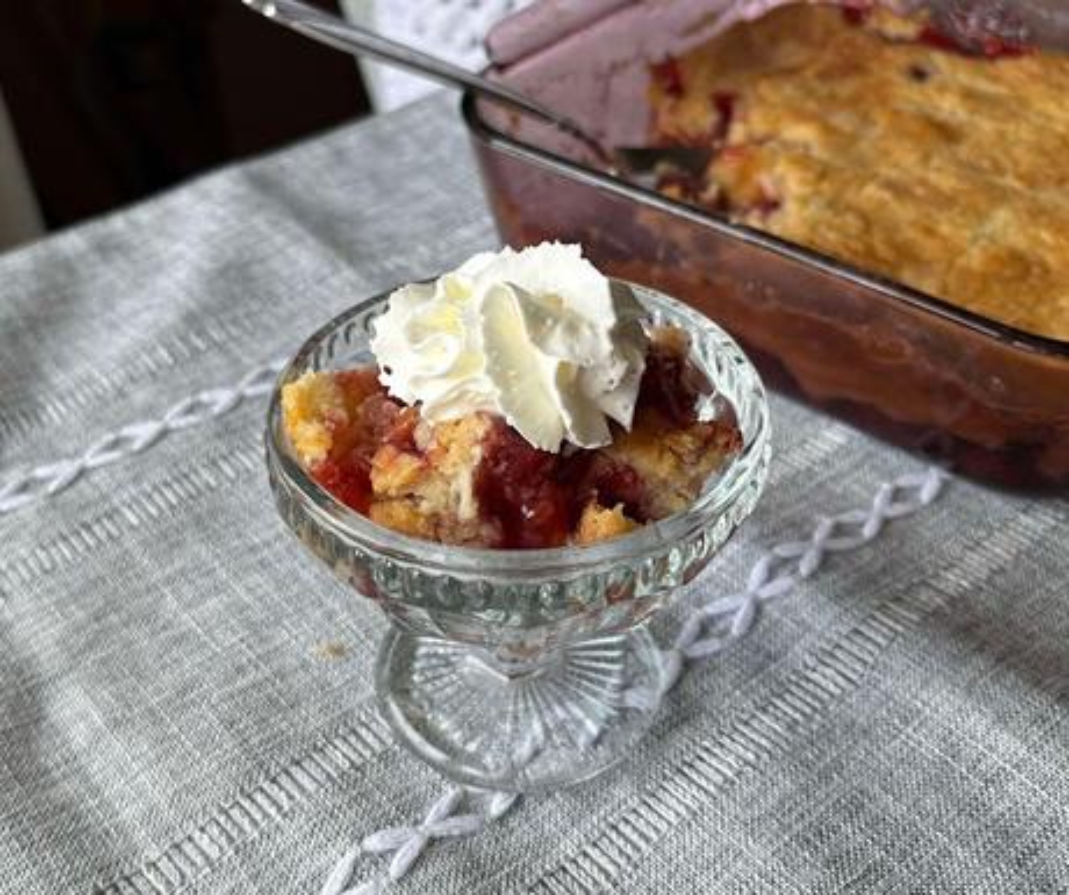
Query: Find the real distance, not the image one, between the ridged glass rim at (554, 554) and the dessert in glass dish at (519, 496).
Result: About 1.8 cm apart.
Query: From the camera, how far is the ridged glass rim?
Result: The depth is 41.5 cm.
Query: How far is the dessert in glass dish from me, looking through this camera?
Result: That's 42.7 cm.
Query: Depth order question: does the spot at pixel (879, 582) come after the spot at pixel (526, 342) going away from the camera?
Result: yep
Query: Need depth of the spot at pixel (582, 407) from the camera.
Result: Depth: 42.8 cm.
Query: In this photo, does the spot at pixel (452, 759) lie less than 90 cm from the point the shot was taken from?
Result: yep
